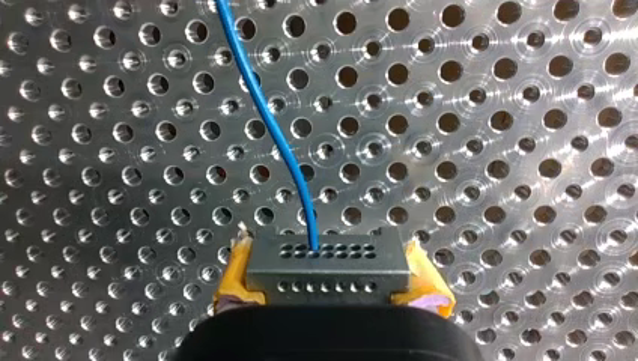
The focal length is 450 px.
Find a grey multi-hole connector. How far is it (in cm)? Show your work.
Position in the image: (351, 274)
Edges: (249, 266), (407, 266)
Span in pixels = 407 - 249 = 158 px
Physical span: about 4.3 cm
Distance = focal length * physical span / span in pixels = 450 * 4.3 / 158 = 12.2 cm
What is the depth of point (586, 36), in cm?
16.8
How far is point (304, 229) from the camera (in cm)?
20.6
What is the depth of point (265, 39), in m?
0.181
